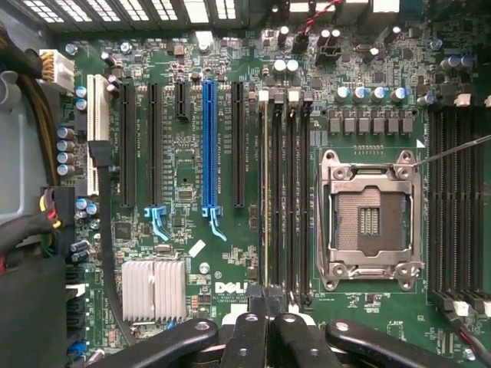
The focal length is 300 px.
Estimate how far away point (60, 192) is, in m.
0.209
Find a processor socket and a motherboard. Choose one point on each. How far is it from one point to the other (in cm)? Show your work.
Processor socket: pixel (367, 203), depth ≈ 21.9 cm
Motherboard: pixel (311, 174), depth ≈ 22.2 cm
Offset across the image ≈ 4.5 cm
Depth offset = 22.2 − 21.9 = 0.3 cm
Straight-line distance = √(offset across the image² + depth offset²) = √(4.5² + 0.3²) = 4.5 cm
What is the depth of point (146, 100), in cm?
22.6
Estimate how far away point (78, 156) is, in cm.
22.6
